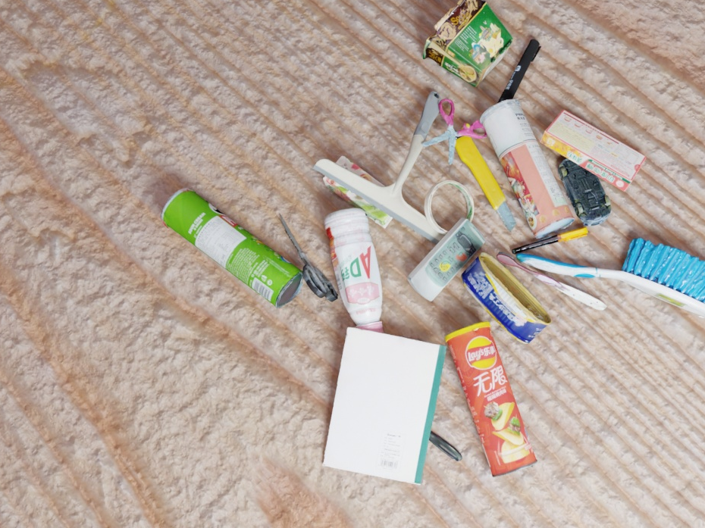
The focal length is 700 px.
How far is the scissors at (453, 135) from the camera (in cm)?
111.5
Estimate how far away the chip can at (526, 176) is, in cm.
109.4
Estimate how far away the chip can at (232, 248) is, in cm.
107.4
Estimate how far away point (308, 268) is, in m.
1.066
